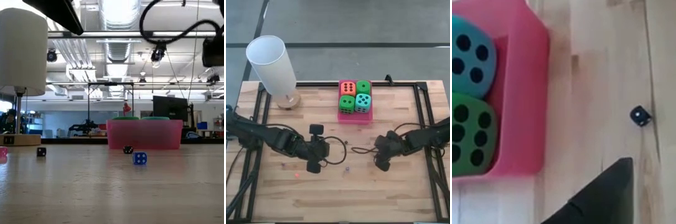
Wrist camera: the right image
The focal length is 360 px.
Which is further into the scene, the spot at 649,53 or the spot at 484,152? Answer in a sentence.
I'd go with the spot at 484,152.
Which of the two, the tray at pixel 530,71 or the spot at 659,125, is further from the camera? Answer in a sentence.
The more distant is the tray at pixel 530,71.
In three-dimensional space, how far apart are the tray at pixel 530,71 and the spot at 623,106? Tell me briefly.
About 0.098 m apart.
How far does the spot at 551,200 lie from the point of view of this shot? Tell me briefly.
0.352 m or so.
0.6 m — is the spot at 632,10 closer than that to the camera? True or false?
true
What distance separates the spot at 551,200 from the spot at 632,10? Tell me briefly.
Estimated: 0.203 m.
Can you estimate how far the spot at 579,150 is from the spot at 649,53? Tell me briefly.
Close to 0.114 m.
